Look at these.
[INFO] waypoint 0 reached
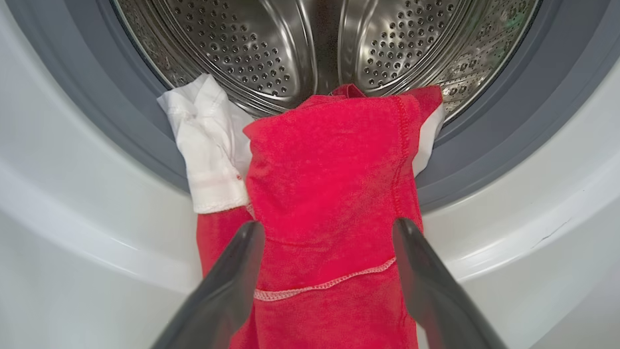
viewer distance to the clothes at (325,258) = 0.21 meters
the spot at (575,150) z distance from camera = 0.22 meters
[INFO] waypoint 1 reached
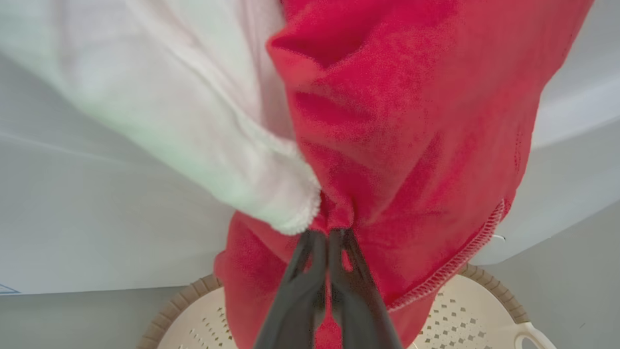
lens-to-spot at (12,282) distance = 0.31 meters
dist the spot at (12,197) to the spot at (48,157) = 0.05 meters
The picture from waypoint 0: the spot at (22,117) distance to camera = 0.20 meters
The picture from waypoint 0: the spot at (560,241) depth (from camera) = 0.25 meters
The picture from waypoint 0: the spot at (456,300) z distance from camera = 0.07 meters
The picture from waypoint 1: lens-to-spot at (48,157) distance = 0.16 meters
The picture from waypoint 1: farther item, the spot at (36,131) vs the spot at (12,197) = The spot at (12,197)
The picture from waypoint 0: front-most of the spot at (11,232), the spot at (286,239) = The spot at (286,239)
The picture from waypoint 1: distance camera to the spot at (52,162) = 0.17 meters
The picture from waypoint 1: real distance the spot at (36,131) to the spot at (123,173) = 0.04 meters
